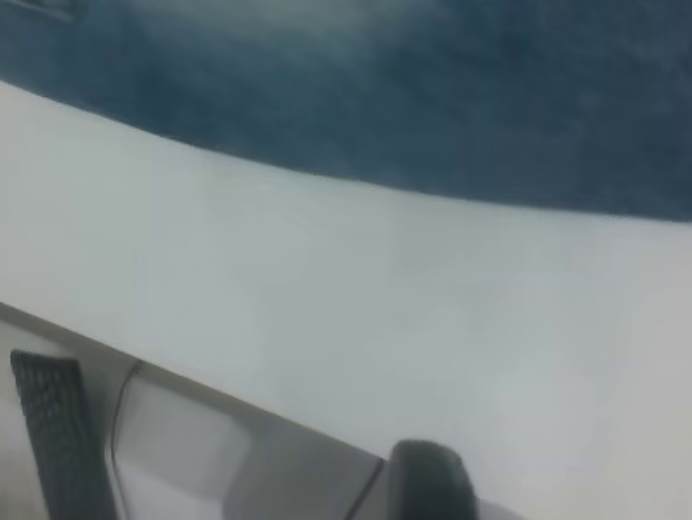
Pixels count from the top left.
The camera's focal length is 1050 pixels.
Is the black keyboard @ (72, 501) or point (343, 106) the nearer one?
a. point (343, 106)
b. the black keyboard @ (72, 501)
a

